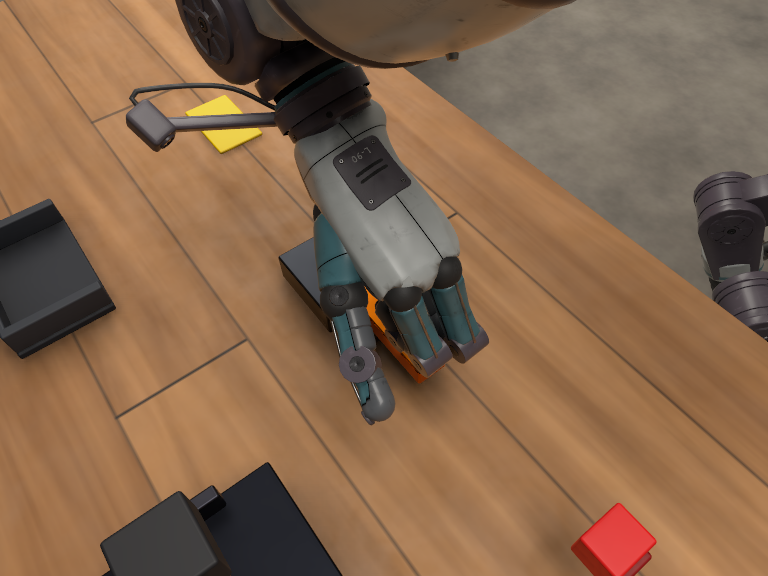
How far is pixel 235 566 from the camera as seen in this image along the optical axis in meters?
0.36

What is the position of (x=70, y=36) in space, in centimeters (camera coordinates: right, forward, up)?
(-42.2, 80.3, 33.9)

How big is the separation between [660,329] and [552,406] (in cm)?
12.5

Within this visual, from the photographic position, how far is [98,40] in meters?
0.80

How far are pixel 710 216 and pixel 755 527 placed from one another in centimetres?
68.9

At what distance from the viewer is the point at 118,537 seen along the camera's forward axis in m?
0.27

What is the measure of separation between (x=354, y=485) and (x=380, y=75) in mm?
503

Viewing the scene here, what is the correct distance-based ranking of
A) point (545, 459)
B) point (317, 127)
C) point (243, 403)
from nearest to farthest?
point (317, 127) < point (545, 459) < point (243, 403)

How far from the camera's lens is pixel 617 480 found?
43.9 centimetres

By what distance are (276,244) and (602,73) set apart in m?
1.79

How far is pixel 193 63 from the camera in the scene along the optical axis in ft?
2.49

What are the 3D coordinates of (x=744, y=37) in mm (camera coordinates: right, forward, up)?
(1273, 2107, 884)

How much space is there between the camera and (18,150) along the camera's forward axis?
670 mm

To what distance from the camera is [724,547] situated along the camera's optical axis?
1.348ft

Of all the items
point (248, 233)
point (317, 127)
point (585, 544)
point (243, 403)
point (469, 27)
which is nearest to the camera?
point (469, 27)

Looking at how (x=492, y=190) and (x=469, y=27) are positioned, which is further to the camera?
(x=492, y=190)

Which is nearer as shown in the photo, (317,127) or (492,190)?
(317,127)

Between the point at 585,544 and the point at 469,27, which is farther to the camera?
the point at 585,544

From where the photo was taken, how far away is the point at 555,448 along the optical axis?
45.5 centimetres

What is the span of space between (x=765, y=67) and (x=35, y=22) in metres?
2.15

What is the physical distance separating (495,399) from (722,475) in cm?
17.2

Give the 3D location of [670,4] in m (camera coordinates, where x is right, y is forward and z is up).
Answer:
(1.077, 2.244, 1.066)

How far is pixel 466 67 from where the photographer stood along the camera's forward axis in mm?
2044
